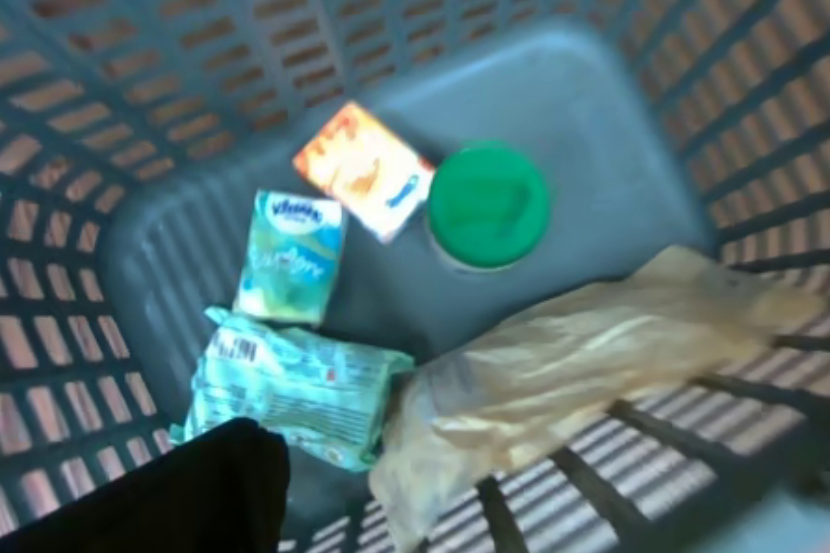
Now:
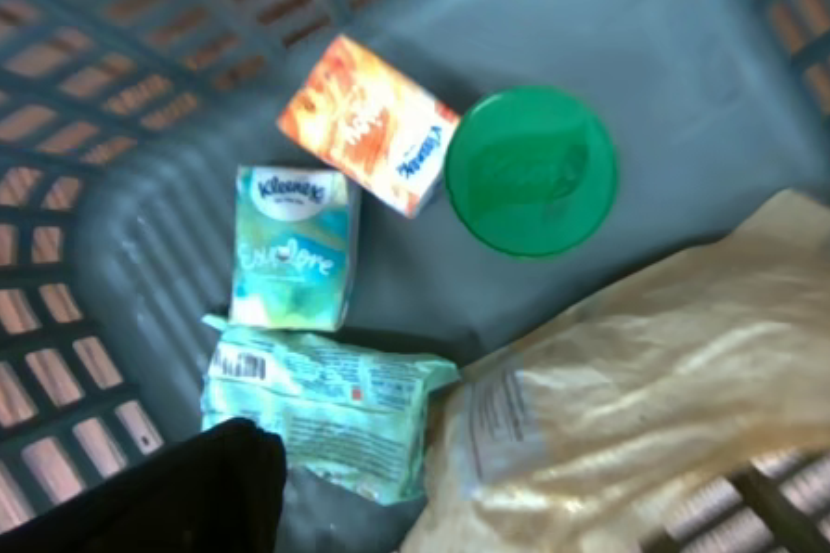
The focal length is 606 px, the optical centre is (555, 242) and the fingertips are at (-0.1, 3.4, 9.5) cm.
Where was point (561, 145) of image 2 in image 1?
[512, 187]
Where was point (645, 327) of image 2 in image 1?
[563, 324]
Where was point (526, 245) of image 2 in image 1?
[480, 253]
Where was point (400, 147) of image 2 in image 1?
[387, 187]
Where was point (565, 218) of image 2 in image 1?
[511, 235]
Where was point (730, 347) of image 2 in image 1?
[622, 331]
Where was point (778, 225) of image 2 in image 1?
[666, 268]
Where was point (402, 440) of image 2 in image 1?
[366, 411]
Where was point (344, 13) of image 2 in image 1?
[353, 88]
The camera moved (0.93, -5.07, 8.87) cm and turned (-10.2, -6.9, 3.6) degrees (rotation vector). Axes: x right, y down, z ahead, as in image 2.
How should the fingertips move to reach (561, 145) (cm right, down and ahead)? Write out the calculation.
In image 1: (512, 187)
Lens distortion: small
Corrected for the turn = (512, 187) rotated by (10.2, 6.9, -3.6) degrees = (578, 76)
Shift in y = 76 − 145 = -69 px
Pixels from centre = 76 − 242 = -166 px
Depth = (focal length × move down − pixels from centre × move ahead) / shift = (606 × (-5.07) − (-166) × 8.87) / (-69) = (-3072.42 − (-1472.42)) / (-69) = -1600 / (-69) = 23.2 cm
Right of the camera = (x − centre x) × depth / focal length = (561 − 555) × 23.2 / 606 = 0.2 cm
Down from the camera = (y − centre y) × depth / focal length = (145 − 242) × 23.2 / 606 = -3.7 cm
From the fingertips = (right, down, depth) − fingertips = (0.2, -3.7, 23.2) − (-0.1, 3.4, 9.5) = (0.3, -7.1, 13.7) cm
Between the fingers? no
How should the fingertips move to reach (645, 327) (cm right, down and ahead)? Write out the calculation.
In image 1: (563, 324)
Lens distortion: small
Corrected for the turn = (563, 324) rotated by (10.2, 6.9, -3.6) degrees = (638, 213)
Shift in y = 213 − 327 = -114 px
Pixels from centre = 213 − 242 = -29 px
Depth = (focal length × move down − pixels from centre × move ahead) / shift = (606 × (-5.07) − (-29) × 8.87) / (-114) = (-3072.42 − (-257.23)) / (-114) = -2815.19 / (-114) = 24.7 cm
Right of the camera = (x − centre x) × depth / focal length = (645 − 555) × 24.7 / 606 = 3.7 cm
Down from the camera = (y − centre y) × depth / focal length = (327 − 242) × 24.7 / 606 = 3.5 cm
From the fingertips = (right, down, depth) − fingertips = (3.7, 3.5, 24.7) − (-0.1, 3.4, 9.5) = (3.8, 0.1, 15.2) cm
Between the fingers? no
